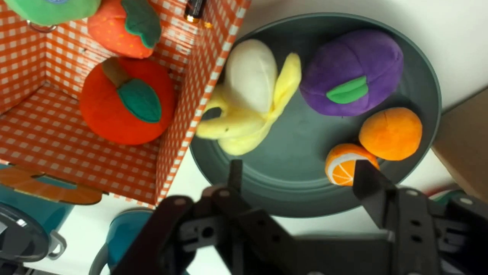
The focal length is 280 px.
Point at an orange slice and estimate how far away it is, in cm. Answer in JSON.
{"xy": [347, 164], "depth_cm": 30.7}
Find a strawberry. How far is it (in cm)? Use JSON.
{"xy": [122, 28], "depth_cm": 20.8}
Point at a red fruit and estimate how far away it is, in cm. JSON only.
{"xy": [127, 101], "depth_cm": 22.1}
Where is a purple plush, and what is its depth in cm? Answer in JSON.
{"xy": [353, 72], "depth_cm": 21.4}
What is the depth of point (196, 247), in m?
0.12
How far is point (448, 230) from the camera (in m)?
0.11
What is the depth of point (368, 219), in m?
0.42
